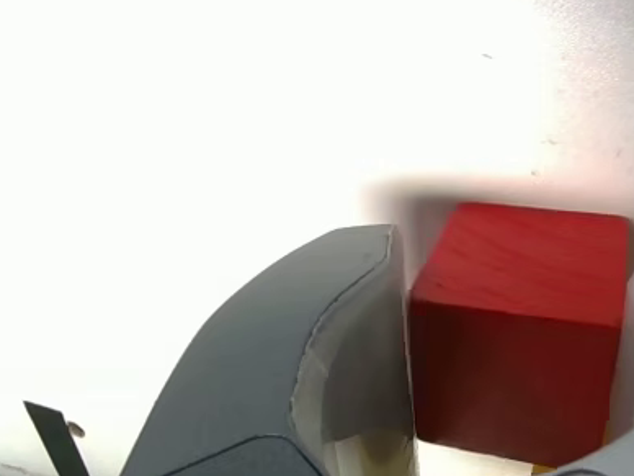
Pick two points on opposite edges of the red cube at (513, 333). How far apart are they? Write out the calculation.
True size ≈ 5.3 cm
Opposite edges: (502, 456), (525, 208)
Size in pixels = √((525 − 502)² + (456 − 208)²) = 249 px
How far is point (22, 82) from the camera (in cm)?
17.1
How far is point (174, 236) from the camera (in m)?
0.187
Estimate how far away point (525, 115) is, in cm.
13.4
